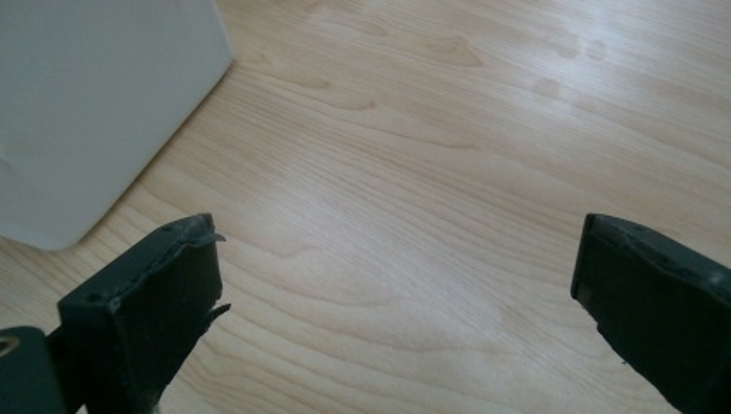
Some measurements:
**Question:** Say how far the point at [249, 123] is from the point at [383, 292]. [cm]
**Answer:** approximately 12.9cm

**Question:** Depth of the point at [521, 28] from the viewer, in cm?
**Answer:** approximately 25.4cm

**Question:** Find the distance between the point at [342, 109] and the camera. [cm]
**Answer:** approximately 22.8cm

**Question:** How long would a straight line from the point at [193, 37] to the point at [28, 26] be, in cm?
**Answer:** approximately 7.8cm

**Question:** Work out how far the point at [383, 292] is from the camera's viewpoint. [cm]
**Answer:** approximately 18.2cm

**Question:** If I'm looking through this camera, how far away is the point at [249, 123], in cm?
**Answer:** approximately 22.6cm

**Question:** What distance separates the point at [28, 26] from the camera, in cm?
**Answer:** approximately 13.0cm

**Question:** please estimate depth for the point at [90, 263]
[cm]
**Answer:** approximately 19.2cm

